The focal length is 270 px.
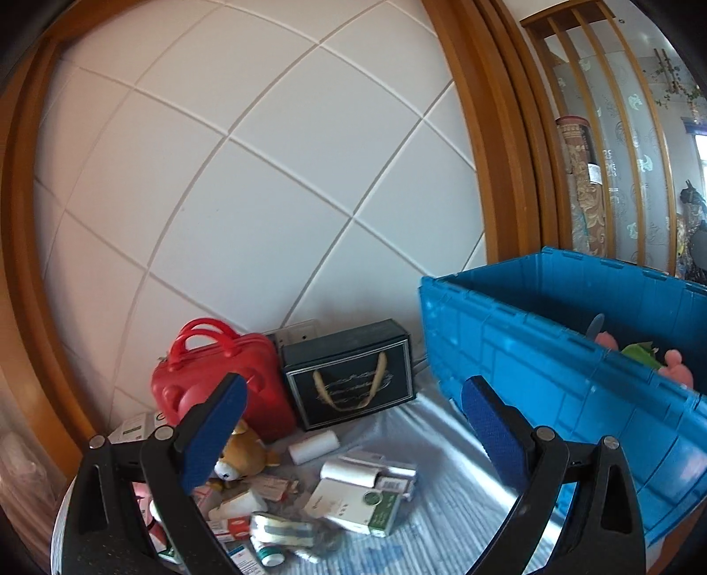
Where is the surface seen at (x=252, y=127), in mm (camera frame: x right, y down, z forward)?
(-264, -458, 585)

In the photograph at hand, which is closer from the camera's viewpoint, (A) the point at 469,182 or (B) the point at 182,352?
(B) the point at 182,352

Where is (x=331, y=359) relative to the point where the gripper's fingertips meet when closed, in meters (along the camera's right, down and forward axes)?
(-0.040, 0.084, 0.403)

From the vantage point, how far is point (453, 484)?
364mm

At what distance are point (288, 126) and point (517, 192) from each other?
735 mm

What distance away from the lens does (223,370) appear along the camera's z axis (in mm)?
464

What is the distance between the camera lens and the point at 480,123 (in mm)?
647

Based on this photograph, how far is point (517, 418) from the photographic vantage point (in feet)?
0.240

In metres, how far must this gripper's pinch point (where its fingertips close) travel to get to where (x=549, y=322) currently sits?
0.238

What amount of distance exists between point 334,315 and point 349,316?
0.046 meters

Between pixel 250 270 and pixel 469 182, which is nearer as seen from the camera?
pixel 250 270

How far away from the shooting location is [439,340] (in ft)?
1.544

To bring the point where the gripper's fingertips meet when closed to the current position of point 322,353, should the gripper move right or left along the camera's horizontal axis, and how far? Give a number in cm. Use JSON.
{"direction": "left", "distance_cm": 5.9}

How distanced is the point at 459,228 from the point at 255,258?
2.115 feet

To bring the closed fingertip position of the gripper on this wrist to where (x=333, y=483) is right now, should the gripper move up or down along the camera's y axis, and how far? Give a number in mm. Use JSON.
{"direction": "down", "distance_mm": 278}

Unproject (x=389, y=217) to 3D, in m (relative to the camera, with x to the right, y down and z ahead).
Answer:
(0.111, -0.238, 0.758)

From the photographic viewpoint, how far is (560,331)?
217 millimetres

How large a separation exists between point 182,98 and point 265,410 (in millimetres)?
843

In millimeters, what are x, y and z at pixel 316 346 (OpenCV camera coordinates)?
(-77, 103, 583)

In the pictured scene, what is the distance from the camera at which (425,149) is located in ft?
2.417

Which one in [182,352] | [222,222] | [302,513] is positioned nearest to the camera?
[302,513]

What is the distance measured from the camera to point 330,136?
2.138ft

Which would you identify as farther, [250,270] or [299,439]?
[250,270]

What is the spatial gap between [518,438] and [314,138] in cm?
76.7

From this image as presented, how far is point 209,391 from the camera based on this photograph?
0.450 metres

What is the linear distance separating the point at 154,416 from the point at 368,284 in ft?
2.622

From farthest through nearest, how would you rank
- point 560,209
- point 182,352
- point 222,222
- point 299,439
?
point 560,209 > point 222,222 > point 299,439 > point 182,352
